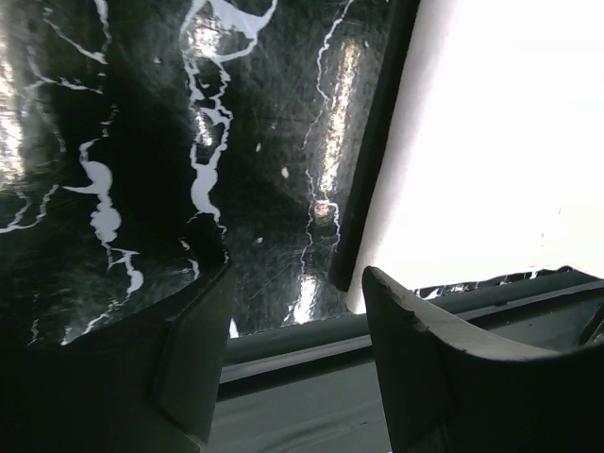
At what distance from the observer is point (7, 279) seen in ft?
0.386

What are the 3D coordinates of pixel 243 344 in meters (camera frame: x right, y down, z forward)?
(-0.030, 0.057, 0.182)

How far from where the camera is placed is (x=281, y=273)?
165mm

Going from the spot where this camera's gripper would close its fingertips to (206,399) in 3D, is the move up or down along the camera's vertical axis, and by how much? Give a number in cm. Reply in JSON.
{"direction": "down", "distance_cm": 3.0}

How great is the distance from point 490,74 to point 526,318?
0.746 feet

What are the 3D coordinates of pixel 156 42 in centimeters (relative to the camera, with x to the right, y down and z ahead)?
(-4.2, -5.3, 10.4)

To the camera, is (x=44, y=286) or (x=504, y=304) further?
(x=504, y=304)

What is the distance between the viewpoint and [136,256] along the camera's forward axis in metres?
0.132

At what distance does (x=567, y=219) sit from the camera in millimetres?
228

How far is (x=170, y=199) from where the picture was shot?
5.02 inches

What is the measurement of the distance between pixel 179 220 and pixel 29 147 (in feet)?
0.159

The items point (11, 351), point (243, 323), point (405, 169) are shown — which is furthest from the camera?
point (243, 323)

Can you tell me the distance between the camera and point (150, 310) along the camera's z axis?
93 millimetres

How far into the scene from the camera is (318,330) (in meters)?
0.200

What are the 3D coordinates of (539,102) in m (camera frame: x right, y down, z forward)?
(0.112, -0.060, 0.172)

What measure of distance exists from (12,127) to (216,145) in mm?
56

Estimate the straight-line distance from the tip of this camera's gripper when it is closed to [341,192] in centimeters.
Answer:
4.1

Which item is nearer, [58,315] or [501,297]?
[58,315]

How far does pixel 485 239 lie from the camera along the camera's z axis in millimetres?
205

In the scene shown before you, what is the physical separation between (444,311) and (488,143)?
0.107m

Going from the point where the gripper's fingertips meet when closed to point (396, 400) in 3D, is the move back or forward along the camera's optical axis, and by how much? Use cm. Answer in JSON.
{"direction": "back", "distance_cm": 4.5}

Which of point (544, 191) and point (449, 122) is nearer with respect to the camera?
point (449, 122)

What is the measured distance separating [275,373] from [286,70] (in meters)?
0.156

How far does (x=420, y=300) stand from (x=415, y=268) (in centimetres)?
8.7

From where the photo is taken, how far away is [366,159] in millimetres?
155

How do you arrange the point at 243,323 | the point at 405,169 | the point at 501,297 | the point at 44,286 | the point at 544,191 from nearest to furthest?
the point at 44,286 → the point at 405,169 → the point at 243,323 → the point at 544,191 → the point at 501,297

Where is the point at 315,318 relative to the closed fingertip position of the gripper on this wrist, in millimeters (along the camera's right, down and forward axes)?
(8, 26, 41)
